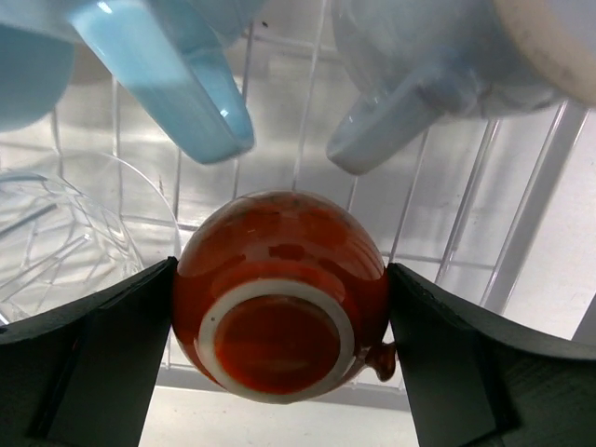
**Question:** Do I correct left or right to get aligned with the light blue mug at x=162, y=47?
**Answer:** From what I can see, left.

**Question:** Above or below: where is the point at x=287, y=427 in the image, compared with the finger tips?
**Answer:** The point at x=287, y=427 appears below the finger tips in the image.

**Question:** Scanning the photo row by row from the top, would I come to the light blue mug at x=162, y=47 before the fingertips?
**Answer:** Yes.

